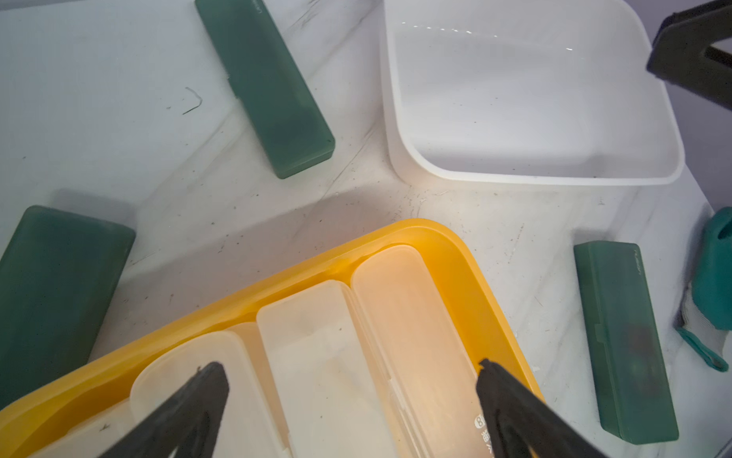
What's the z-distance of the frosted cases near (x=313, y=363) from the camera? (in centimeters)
~19.8 cm

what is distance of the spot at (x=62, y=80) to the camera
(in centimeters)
~24.8 cm

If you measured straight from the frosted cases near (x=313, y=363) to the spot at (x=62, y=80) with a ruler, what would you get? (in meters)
~0.348 m

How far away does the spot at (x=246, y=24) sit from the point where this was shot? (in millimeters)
~278 mm

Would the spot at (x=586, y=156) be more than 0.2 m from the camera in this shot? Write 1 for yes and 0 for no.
1

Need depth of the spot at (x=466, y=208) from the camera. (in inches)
~12.7 in

